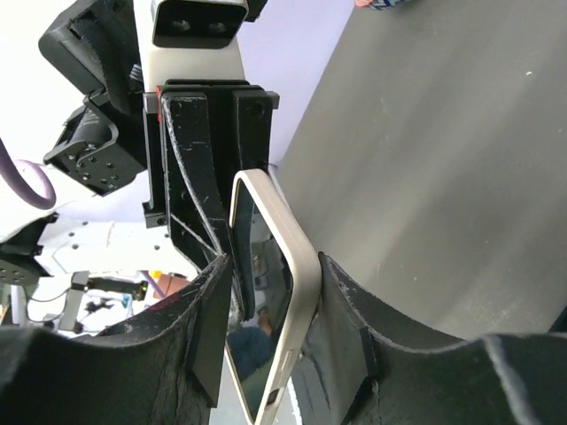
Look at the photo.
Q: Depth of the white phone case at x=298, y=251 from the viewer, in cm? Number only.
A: 12.5
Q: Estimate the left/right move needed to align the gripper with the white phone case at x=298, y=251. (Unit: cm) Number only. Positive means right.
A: 0.9
